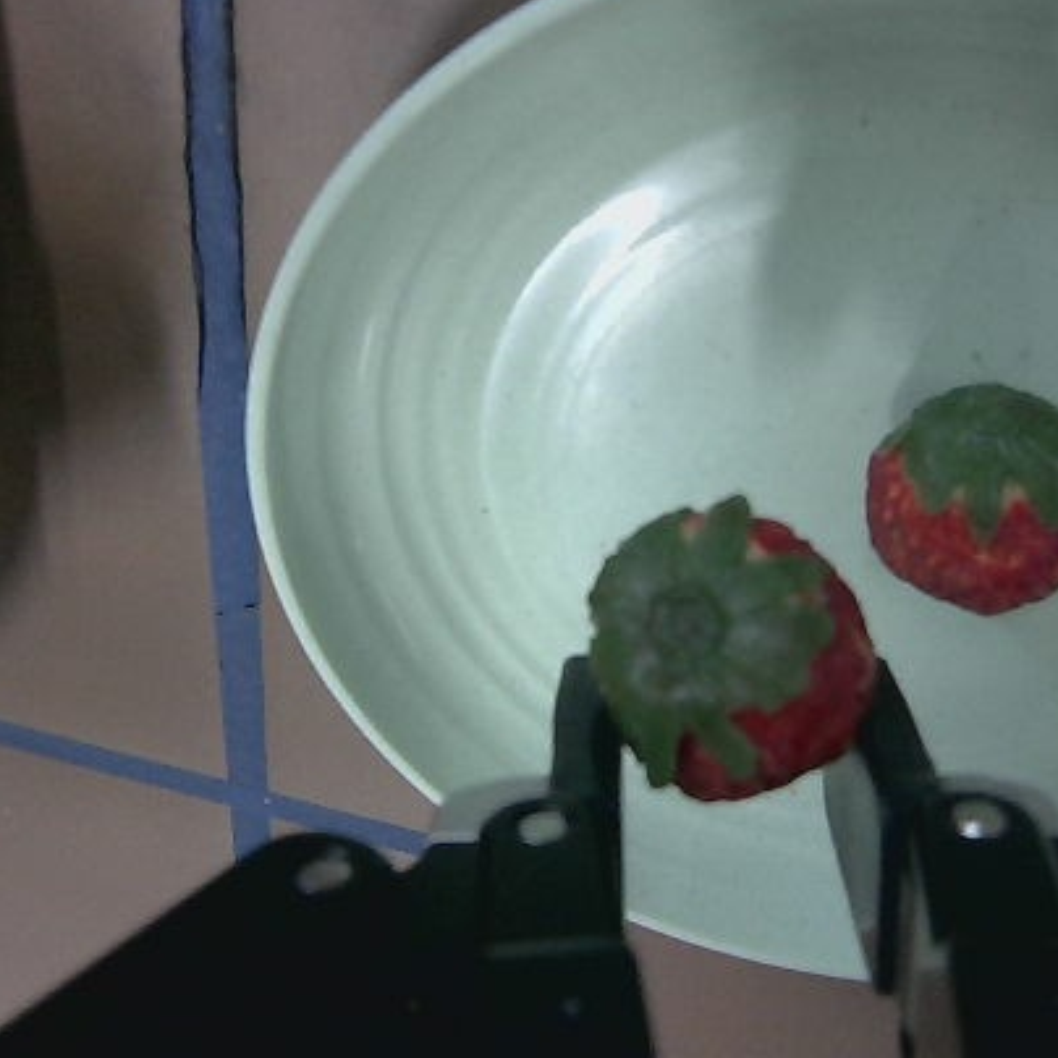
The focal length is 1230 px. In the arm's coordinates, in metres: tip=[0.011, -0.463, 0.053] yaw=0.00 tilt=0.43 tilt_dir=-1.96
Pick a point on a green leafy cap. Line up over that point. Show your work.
Green leafy cap: at (716, 627)
Spot straight below the gripper: (768, 490)
Gap right in the image: about 0.001 m
Gap up in the image: about 0.035 m (as if seen from straight overhead; perspective puts the point's pixel below the landing spot)
Image right, in the arm's axes = (cos(yaw), sin(yaw)) = (cos(0.00), sin(0.00)) = (1.000, 0.000)
Image up, in the arm's axes = (-sin(yaw), cos(yaw)) = (0.000, 1.000)
Move = gap right * image right + gap up * image up = 0.001 * (1.000, 0.000) + 0.035 * (0.000, 1.000) = (0.001, 0.035) m
Goal = tip + move = (0.011, -0.463) + (0.001, 0.035) = (0.012, -0.428) m
Distance to move = sqrt(0.001^2 + 0.035^2) = 0.035 m
Already lined up (within 0.02 m)? 0.035 >= 0.02, so no
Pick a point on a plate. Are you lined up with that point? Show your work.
Plate: at (805, 168)
Spot straight below the gripper: (768, 490)
Gap right in the image: about 0.003 m
Gap up in the image: about 0.057 m
Image right, in the arm's axes = (cos(yaw), sin(yaw)) = (cos(0.00), sin(0.00)) = (1.000, 0.000)
Image up, in the arm's axes = (-sin(yaw), cos(yaw)) = (0.000, 1.000)
Move = gap right * image right + gap up * image up = 0.003 * (1.000, 0.000) + 0.057 * (0.000, 1.000) = (0.003, 0.057) m
Goal = tip + move = (0.011, -0.463) + (0.003, 0.057) = (0.014, -0.406) m
Distance to move = sqrt(0.003^2 + 0.057^2) = 0.057 m
Lined up (within 0.02 m)? 0.057 >= 0.02, so no
